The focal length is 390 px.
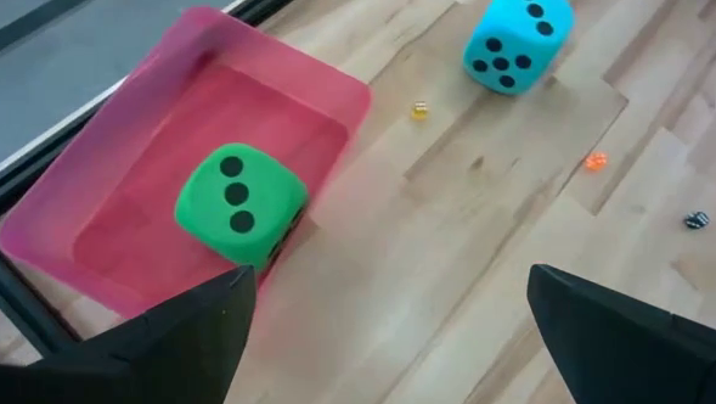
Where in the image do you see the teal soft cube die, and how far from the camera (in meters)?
(516, 37), 0.372 meters

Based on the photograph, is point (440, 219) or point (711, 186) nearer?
point (440, 219)

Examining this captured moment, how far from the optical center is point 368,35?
1.465ft

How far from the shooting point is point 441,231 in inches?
15.07

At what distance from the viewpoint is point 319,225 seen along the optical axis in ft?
1.219

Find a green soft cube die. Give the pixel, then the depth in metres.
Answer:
(238, 205), 0.284 metres

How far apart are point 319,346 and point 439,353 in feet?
0.350

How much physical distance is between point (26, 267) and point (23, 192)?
0.221 ft

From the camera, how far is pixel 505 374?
34.6 centimetres

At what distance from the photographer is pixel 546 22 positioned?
377 mm

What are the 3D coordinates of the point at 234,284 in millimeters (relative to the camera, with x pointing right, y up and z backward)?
(-29, -19, -91)

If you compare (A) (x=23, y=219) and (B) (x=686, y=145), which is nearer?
(A) (x=23, y=219)

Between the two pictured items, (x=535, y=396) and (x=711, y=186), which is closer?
(x=535, y=396)

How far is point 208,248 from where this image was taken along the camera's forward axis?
1.156 ft

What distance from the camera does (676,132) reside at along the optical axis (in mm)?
454

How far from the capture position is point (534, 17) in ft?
1.237

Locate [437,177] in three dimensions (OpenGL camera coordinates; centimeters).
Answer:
(8.0, 2.5, -40.1)

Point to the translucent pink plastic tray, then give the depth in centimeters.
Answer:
(148,147), 37.5 centimeters

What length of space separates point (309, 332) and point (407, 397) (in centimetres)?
10.1

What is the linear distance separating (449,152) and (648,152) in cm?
23.5
